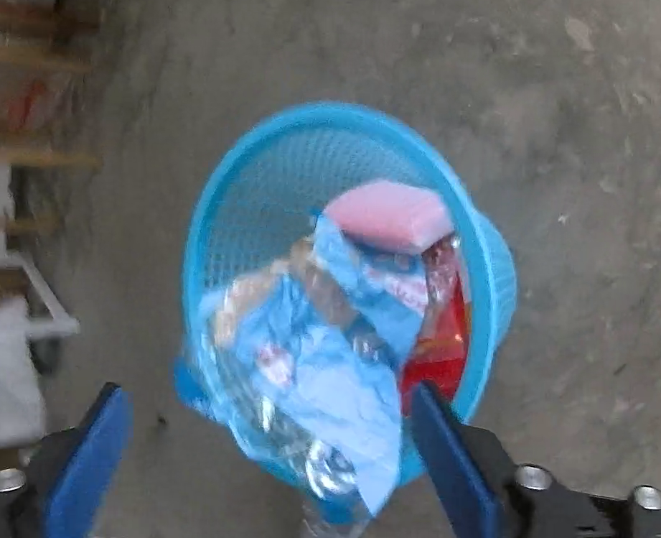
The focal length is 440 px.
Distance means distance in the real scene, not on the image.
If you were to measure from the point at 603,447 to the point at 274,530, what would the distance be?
19.65 inches

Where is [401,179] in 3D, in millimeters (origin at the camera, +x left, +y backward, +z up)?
(-42, -251, 51)

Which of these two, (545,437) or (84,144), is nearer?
(545,437)

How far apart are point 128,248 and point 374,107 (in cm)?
58.0

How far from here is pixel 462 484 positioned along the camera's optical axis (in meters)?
0.075

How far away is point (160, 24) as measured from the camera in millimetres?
719

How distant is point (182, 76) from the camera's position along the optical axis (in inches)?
26.61

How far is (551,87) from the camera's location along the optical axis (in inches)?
13.73

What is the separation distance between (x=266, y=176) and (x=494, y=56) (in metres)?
0.261

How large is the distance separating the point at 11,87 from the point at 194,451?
1116 millimetres

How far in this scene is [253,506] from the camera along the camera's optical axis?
62.6 cm

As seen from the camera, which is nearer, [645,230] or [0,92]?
[645,230]

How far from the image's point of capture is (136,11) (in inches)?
30.64

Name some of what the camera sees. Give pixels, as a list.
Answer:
- blue mesh basket (260,207)
- pink sponge (390,218)
- red packet (440,350)

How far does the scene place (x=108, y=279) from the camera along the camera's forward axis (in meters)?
0.872

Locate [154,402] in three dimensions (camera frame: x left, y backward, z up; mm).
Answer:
(341, -789, -264)

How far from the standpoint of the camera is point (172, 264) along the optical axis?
0.711 meters

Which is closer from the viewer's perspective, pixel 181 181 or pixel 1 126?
pixel 181 181
